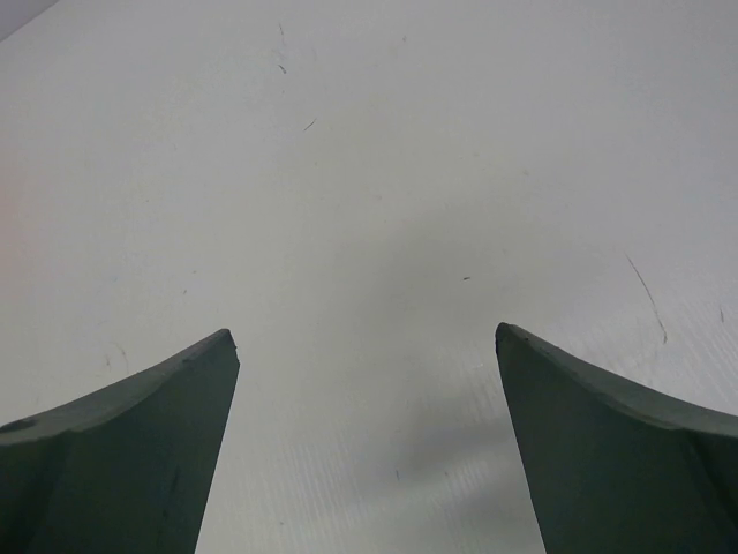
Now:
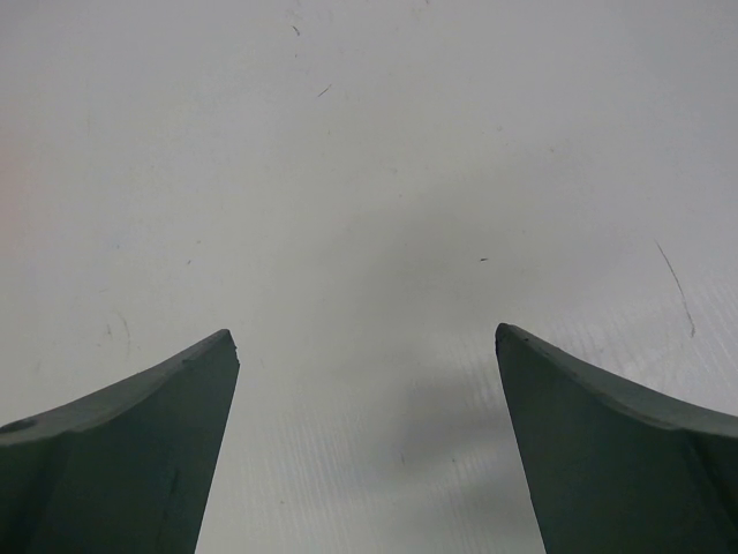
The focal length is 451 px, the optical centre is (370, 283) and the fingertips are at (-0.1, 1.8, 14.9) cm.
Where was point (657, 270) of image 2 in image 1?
[629, 282]
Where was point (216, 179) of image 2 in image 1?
[209, 210]
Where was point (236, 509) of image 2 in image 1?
[236, 531]
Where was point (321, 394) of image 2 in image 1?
[317, 412]
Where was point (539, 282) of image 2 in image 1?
[521, 297]
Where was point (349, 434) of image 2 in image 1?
[346, 452]
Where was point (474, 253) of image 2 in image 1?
[459, 272]
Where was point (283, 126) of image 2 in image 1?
[272, 158]
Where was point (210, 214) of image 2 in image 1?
[204, 243]
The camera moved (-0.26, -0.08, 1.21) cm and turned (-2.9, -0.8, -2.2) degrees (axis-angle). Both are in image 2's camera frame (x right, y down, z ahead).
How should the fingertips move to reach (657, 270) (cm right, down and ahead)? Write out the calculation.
Match in image 1: (629, 282)
Lens distortion: small, but the shift is too small to rely on once the turn is undone
Depth ~ 22.5 cm
Right of the camera ~ 14.5 cm
Down from the camera ~ -0.6 cm
From the fingertips = (right, down, depth) - fingertips = (14.5, -0.6, 22.5) - (-0.1, 1.8, 14.9) = (14.6, -2.4, 7.6) cm
Is that point where the fingertips would close? no
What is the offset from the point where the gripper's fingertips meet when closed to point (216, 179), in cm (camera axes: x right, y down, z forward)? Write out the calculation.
Match in image 1: (209, 210)
Lens distortion: small
Corrected for the turn = (209, 210) rotated by (2.9, 0.8, 2.2) degrees = (218, 181)
Parallax in x = 218 - 216 = 2 px, too small to triangulate
Depth ~ 33.9 cm
Right of the camera = (x - centre x) * depth / focal length = (216 - 370) * 33.9 / 451 = -11.6 cm
Down from the camera = (y - centre y) * depth / focal length = (179 - 283) * 33.9 / 451 = -7.8 cm
From the fingertips = (right, down, depth) - fingertips = (-11.6, -7.8, 33.9) - (-0.1, 1.8, 14.9) = (-11.5, -9.6, 19.0) cm
Is that point where the fingertips would close? no
